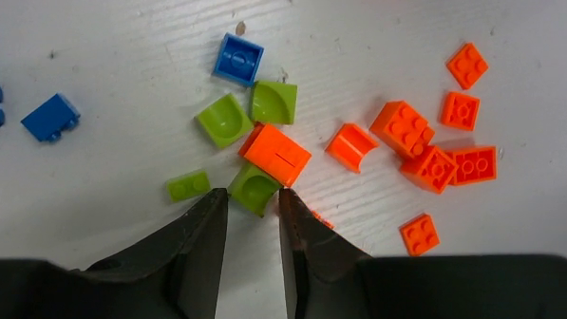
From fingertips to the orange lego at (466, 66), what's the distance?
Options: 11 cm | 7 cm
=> 11 cm
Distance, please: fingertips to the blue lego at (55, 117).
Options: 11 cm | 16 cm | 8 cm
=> 8 cm
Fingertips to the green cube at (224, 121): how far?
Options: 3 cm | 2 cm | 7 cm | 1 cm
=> 3 cm
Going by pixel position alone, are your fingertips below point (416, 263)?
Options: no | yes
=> no
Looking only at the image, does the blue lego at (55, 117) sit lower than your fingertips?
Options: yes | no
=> no
